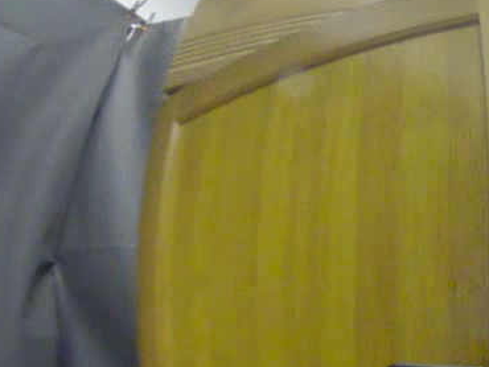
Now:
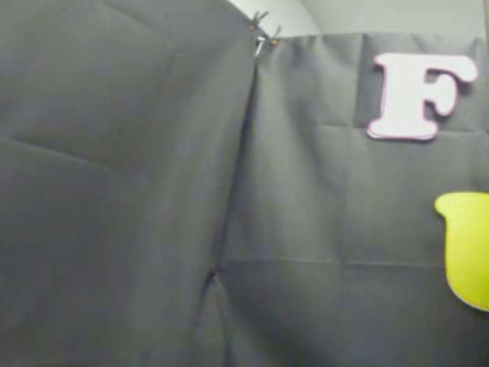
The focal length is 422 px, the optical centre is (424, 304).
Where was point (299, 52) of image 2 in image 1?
[163, 36]
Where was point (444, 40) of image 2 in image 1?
hidden
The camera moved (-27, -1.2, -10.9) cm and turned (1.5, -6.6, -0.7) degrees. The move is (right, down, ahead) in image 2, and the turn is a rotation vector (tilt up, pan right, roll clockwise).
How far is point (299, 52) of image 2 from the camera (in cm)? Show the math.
In image 1: (163, 36)
Lens distortion: too large to triangulate
Depth: about 103.6 cm
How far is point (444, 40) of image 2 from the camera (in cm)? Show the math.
In image 1: hidden, so can't triangulate
Depth: about 108.7 cm
